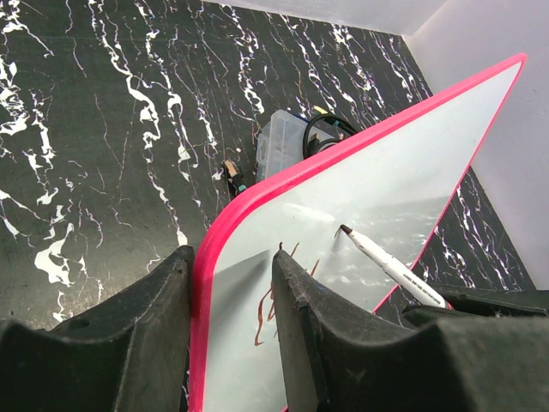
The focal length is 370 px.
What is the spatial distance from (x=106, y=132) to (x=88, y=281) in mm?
161

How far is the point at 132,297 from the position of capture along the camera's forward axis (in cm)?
8.8

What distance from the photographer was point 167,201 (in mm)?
394

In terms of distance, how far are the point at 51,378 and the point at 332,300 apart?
65 millimetres

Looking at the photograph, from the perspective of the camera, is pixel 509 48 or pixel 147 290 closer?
pixel 147 290

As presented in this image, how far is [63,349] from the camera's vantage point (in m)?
0.04

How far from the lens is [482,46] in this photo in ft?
2.75

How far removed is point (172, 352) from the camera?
97 mm

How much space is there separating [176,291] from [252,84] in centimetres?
48.9

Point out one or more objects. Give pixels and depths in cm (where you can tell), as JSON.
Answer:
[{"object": "clear plastic box", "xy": [280, 142]}, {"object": "black clip", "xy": [232, 173], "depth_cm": 45.3}]

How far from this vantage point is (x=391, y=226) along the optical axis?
28.4 centimetres

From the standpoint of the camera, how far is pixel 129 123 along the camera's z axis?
0.40m

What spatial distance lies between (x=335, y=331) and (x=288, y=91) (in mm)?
561

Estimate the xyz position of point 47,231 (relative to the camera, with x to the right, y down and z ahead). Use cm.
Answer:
(-20.3, 2.3, 31.3)

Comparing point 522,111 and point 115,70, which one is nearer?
point 115,70

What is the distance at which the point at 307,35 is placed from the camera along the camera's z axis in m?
0.68

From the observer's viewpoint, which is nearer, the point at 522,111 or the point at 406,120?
the point at 406,120

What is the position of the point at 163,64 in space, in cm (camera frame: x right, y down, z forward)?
(-14.2, -18.1, 46.3)
